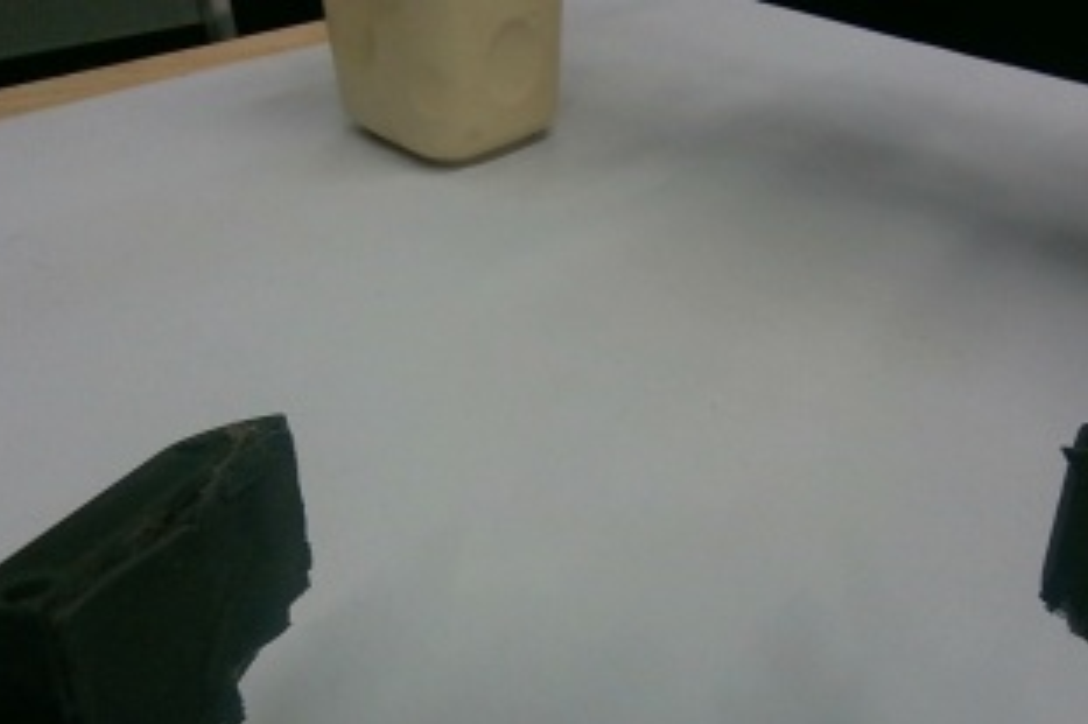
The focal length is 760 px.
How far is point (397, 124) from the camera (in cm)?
32.9
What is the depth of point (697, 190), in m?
0.337
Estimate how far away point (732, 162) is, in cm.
36.3
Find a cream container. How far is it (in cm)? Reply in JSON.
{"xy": [446, 78], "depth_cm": 30.6}
